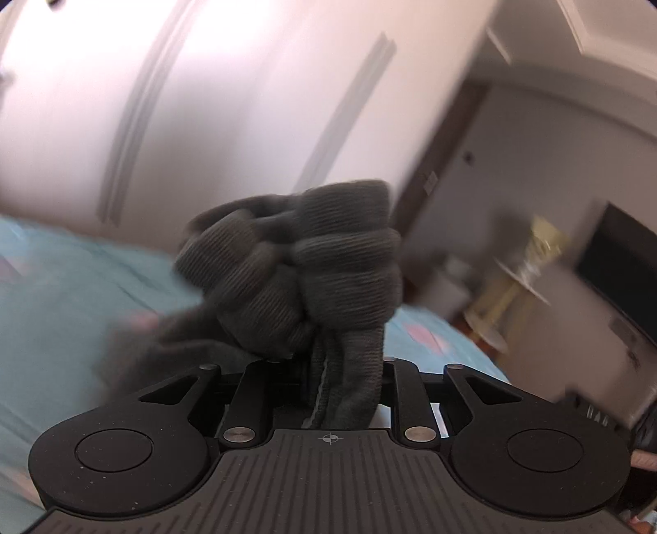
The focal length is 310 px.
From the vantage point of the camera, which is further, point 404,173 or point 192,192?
point 404,173

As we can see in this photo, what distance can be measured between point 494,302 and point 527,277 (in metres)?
0.298

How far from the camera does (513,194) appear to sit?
191.7cm

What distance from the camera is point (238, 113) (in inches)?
41.89

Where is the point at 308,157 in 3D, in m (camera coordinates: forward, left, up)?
(1.288, 0.087, 0.499)

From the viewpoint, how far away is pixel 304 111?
1.161 meters

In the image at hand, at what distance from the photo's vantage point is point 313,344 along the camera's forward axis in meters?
0.093

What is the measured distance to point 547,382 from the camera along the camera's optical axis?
1.502 m

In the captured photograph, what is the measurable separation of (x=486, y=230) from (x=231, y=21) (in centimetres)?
210.4

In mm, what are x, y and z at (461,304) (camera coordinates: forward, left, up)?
(1938, -914, -237)

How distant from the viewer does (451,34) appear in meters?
1.125

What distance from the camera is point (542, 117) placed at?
1.711 m

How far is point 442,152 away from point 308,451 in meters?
2.788

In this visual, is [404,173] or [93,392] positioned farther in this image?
[404,173]

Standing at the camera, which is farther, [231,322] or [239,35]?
[239,35]

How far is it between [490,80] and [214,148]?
2.416 meters

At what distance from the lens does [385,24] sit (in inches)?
40.53
